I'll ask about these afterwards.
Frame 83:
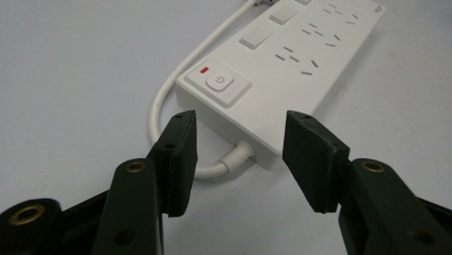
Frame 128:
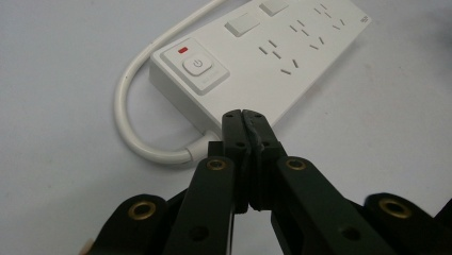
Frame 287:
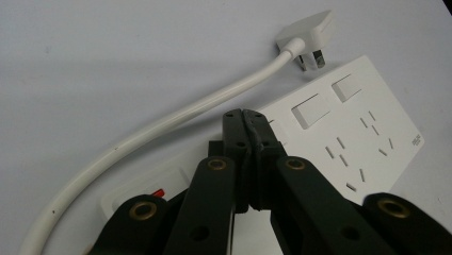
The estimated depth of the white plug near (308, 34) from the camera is 6.1 in.
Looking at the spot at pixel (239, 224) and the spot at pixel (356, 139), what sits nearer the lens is the spot at pixel (239, 224).
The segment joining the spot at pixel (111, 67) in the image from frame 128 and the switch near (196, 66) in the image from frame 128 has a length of 2.5 in.
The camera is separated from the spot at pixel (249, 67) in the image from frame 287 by 6.5 in.
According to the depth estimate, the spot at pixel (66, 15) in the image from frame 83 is 8.4 in from the camera.
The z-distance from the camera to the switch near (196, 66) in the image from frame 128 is 5.7 in.
